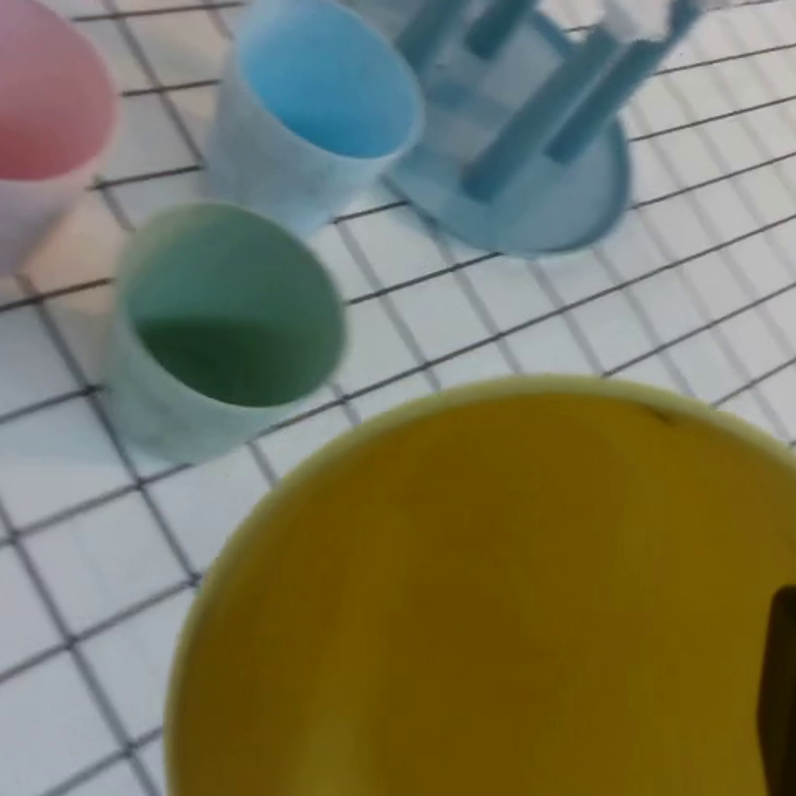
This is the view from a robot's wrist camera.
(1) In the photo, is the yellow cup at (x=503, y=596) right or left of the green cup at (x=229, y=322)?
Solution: right
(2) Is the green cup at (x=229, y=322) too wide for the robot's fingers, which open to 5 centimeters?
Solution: yes
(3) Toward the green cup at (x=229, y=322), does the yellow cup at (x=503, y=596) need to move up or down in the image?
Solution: up
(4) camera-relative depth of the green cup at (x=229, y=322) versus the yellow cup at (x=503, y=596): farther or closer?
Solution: farther
